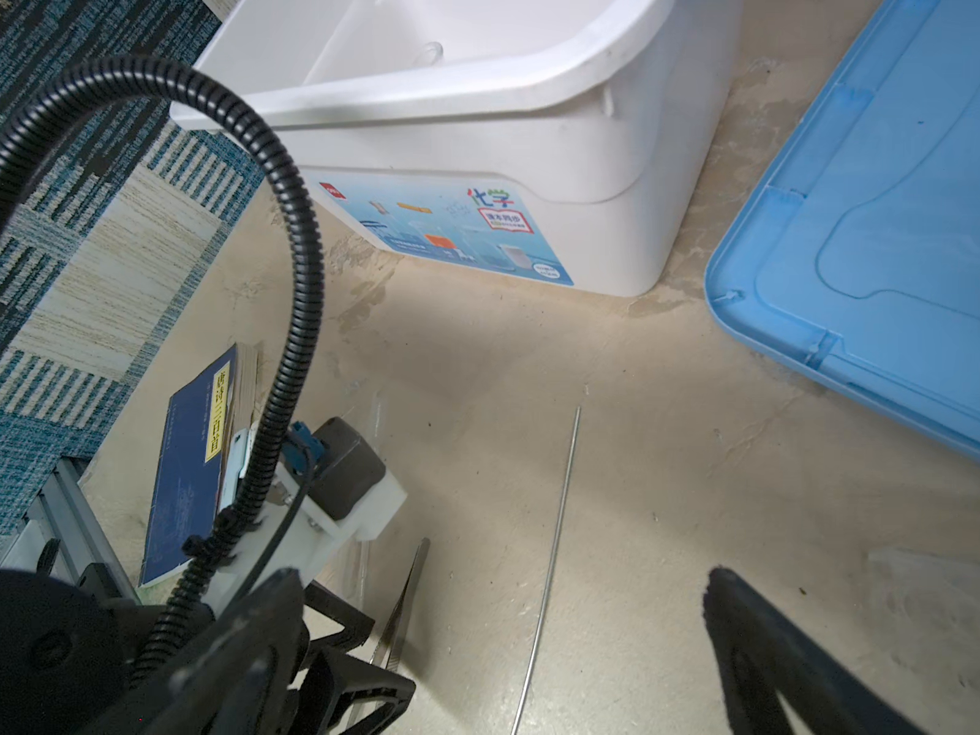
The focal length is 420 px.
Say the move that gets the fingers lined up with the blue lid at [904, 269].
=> 20.2 centimetres to the right and 3.4 centimetres up
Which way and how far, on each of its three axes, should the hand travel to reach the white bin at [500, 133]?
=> 0.1 centimetres to the right, 8.9 centimetres up and 11.7 centimetres forward
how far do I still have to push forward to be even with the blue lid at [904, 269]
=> ~14.0 centimetres
